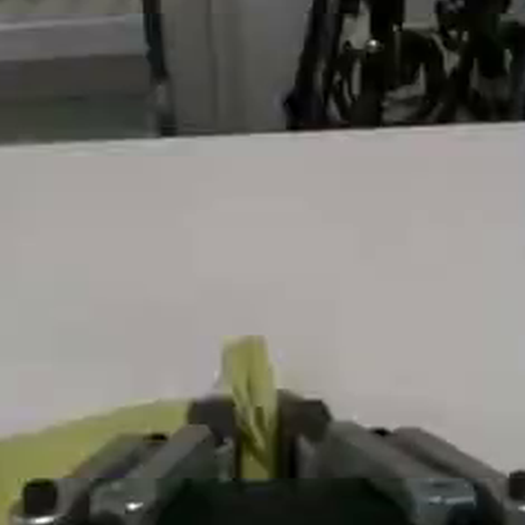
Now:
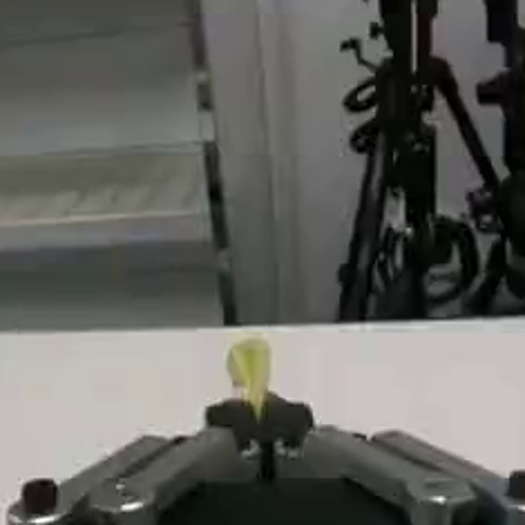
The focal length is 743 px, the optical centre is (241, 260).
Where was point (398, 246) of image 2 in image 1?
[356, 68]
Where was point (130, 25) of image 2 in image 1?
out of view
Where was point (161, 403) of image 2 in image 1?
[98, 235]
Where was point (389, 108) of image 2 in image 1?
out of view
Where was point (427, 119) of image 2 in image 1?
out of view
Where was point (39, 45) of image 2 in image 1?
out of view
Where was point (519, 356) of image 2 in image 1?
out of view
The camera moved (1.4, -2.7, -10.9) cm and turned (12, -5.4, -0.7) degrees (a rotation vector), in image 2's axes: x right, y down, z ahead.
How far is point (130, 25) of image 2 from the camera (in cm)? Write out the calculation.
Match in image 1: out of view, so can't triangulate
Depth by eye: about 129.4 cm
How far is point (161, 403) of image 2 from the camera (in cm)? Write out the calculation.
Match in image 1: (98, 235)
Lens distortion: small
Without the rotation = (98, 235) rotated by (-12, 5.4, 0.7) degrees = (168, 390)
Disparity in y = 390 - 403 = -13 px
Pixels from centre = 390 - 260 = 130 px
Depth = (focal length * move down - pixels from centre * move ahead) / disparity = (743 * (-2.7) - 130 * (-10.9)) / (-13) = (-2006.1 - (-1417)) / (-13) = -589.1 / (-13) = 45.3 cm
